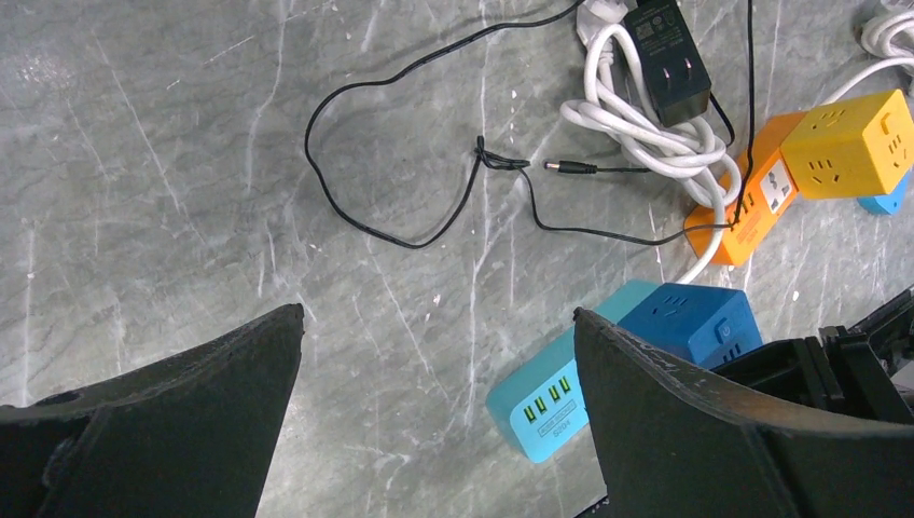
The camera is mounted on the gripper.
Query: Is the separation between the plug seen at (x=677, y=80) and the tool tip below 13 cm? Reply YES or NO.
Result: NO
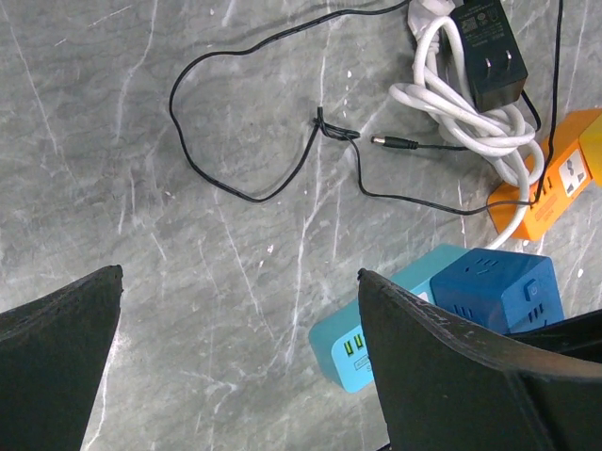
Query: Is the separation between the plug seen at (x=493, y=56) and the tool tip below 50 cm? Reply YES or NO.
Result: YES
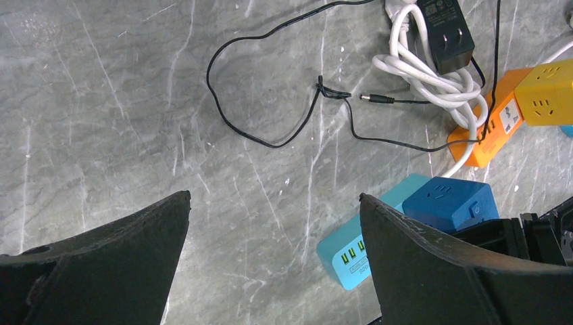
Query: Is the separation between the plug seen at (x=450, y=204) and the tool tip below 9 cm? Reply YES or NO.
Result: NO
